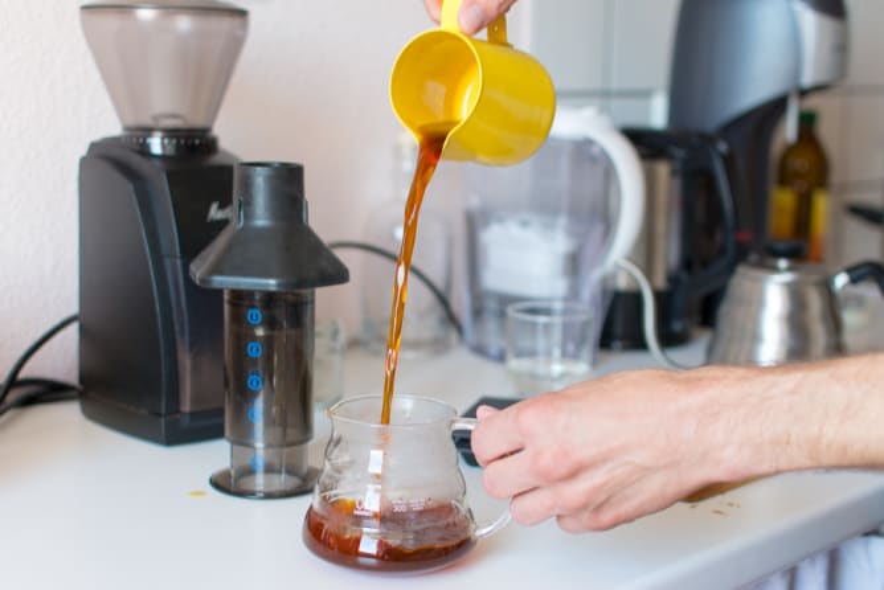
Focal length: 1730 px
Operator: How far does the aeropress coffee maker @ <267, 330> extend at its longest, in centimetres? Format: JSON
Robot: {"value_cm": 22.5}
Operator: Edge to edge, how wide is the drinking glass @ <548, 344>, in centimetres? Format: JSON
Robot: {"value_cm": 7.8}
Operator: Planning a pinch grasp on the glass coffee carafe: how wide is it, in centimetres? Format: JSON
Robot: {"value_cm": 10.6}
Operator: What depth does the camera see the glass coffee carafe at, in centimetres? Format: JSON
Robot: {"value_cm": 106.2}
